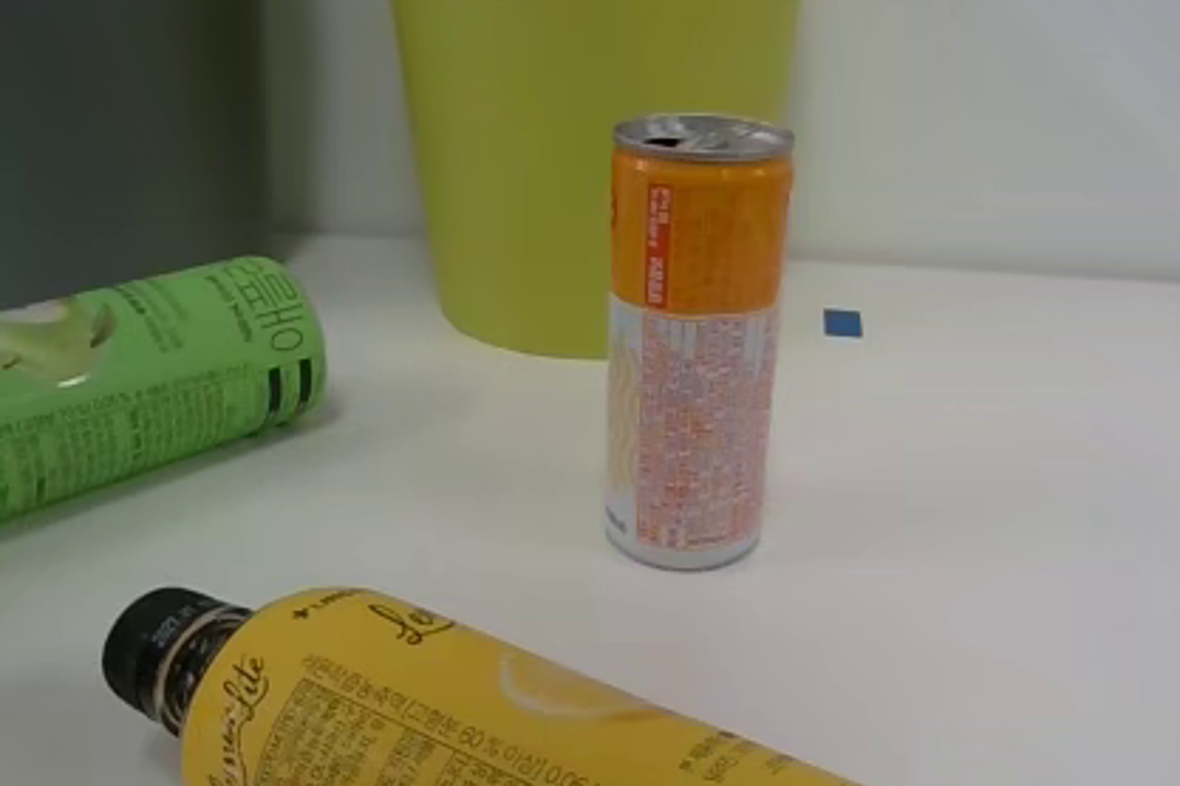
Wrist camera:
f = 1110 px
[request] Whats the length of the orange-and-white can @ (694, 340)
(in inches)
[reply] 5.4in
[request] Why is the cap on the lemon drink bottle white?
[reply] It isn't white; the cap is black.
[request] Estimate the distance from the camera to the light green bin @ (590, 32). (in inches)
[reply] 16.8in
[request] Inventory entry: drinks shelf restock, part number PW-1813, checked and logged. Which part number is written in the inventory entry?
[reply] The part number in the entry is PW-1813.
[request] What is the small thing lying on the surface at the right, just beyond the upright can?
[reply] It is a small, flat blue square.
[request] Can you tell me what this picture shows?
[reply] A few drink containers, some standing and some lying down, are on a white surface in front of a yellow-green container and a dark gray one.
